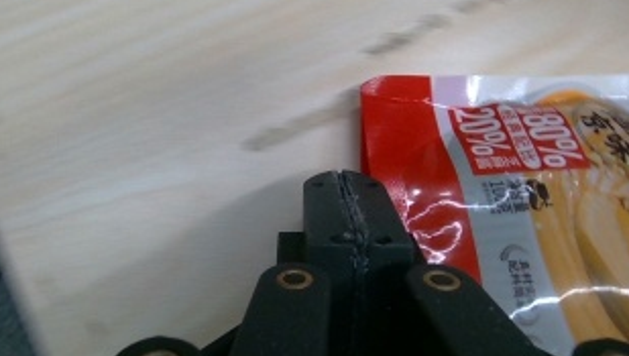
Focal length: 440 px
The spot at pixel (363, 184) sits 9.5 cm from the camera.
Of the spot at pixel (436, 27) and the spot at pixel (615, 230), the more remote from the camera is the spot at pixel (436, 27).
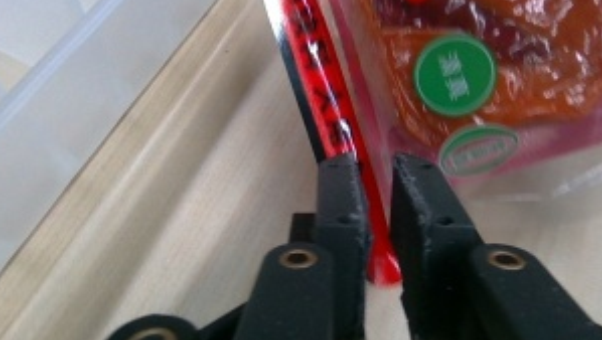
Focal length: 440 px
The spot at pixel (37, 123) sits 9.7 cm from the camera.
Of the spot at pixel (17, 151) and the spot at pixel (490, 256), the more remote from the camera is the spot at pixel (17, 151).
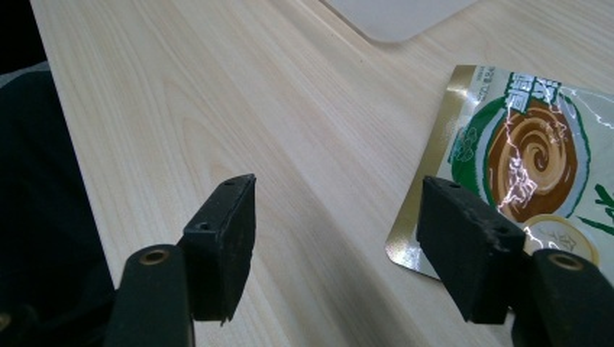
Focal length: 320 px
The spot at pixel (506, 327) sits 10.8 cm from the camera.
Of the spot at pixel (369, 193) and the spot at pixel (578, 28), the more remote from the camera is the spot at pixel (578, 28).
